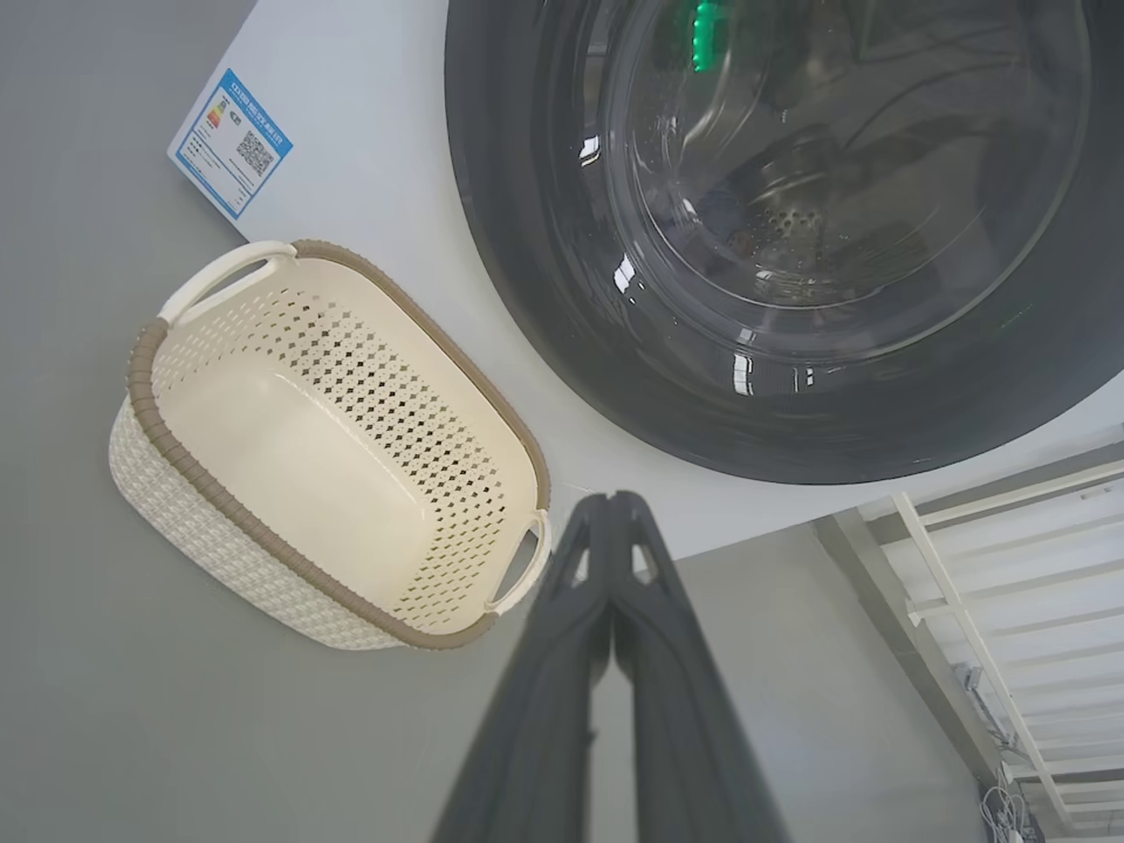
between the washing machine near (827, 244) and the basket near (327, 460) which is further from camera
Answer: the basket
Is the width of the basket near (327, 460) above 0.51 metres?
Answer: no
How far off is the blue energy sticker near (233, 148) from whoever took this picture? In m, please.
Answer: about 0.433 metres
